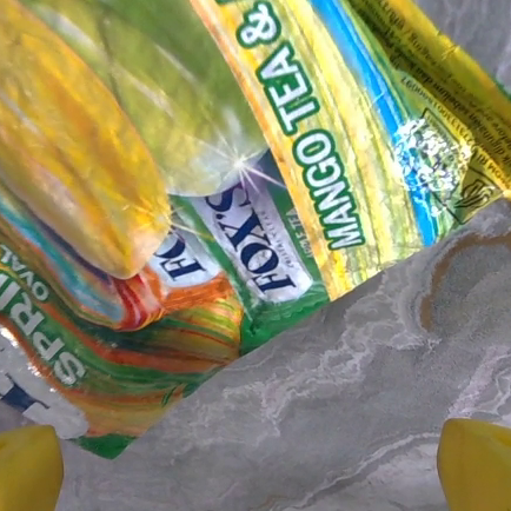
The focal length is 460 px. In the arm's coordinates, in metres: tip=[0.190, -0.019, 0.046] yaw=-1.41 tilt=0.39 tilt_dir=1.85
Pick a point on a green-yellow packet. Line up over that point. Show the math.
Green-yellow packet: pixel (103, 165)
Where the gripper would land: (300, 343)
Gap right in the picture ≈ -0.024 m
Gap up in the picture ≈ 0.056 m
Picture right, in the arm's axes = (cos(yaw), sin(yaw)) = (cos(-1.41), sin(-1.41)) = (0.160, -0.987)
Picture up, in the arm's axes = (-sin(yaw), cos(yaw)) = (0.987, 0.160)
Move = gap right × picture right + gap up × picture up = -0.024 × (0.160, -0.987) + 0.056 × (0.987, 0.160) = (0.051, 0.033) m
Goal = tip + move = (0.190, -0.019) + (0.051, 0.033) = (0.241, 0.014) m
Distance to move = √(0.051² + 0.033²) = 0.061 m
Lined up to begin with (within 0.02 m)? 0.061 ≥ 0.02, so no
